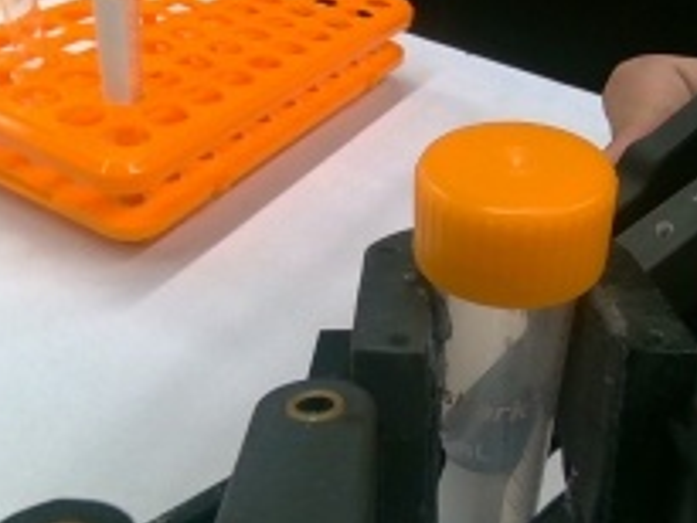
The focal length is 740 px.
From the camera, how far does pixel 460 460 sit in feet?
0.307

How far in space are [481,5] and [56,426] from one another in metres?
0.972

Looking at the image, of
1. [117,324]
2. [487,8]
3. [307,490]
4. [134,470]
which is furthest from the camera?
[487,8]

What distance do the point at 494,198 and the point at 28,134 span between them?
24.9cm

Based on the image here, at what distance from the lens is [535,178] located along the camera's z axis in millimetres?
81

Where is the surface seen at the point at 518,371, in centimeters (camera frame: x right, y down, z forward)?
(2.1, 1.3, 8.8)

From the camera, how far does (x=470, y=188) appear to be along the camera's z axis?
0.263ft

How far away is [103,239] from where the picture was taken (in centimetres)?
31.4

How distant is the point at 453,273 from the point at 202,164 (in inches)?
10.05

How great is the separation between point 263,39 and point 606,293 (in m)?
0.325

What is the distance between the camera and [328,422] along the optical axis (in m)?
0.070

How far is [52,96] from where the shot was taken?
12.14 inches

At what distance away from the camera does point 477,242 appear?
0.079 meters

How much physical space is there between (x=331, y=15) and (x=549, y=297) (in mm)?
354

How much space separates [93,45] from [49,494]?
20.7 cm

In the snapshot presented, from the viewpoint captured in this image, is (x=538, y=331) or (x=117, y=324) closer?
(x=538, y=331)

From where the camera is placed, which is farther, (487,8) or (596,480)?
(487,8)

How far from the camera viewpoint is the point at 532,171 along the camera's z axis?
8.2cm

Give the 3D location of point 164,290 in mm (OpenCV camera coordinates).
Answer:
(-70, 11, 294)

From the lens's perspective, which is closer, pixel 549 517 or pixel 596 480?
pixel 596 480

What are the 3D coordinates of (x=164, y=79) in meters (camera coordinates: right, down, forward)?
(-0.079, -0.079, 0.331)

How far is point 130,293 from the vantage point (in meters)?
0.291

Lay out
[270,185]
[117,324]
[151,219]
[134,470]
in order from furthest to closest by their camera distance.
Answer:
[270,185] > [151,219] > [117,324] > [134,470]
